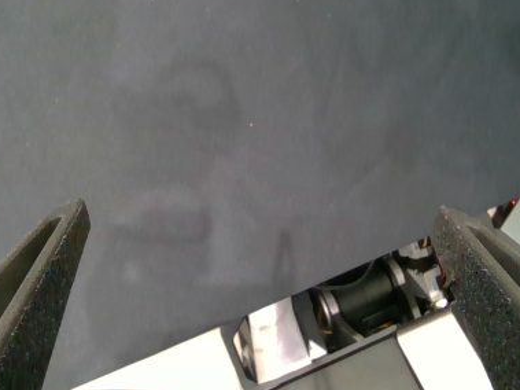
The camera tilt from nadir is 14 deg.
